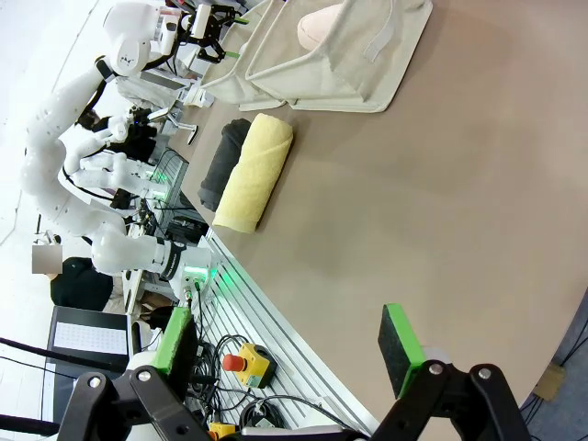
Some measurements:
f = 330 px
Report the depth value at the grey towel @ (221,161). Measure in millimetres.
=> 692
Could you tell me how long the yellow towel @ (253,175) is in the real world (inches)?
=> 8.3
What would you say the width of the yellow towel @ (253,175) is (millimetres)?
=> 80
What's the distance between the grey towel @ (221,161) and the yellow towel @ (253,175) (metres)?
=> 0.161
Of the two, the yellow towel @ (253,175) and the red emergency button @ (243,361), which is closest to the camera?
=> yellow towel
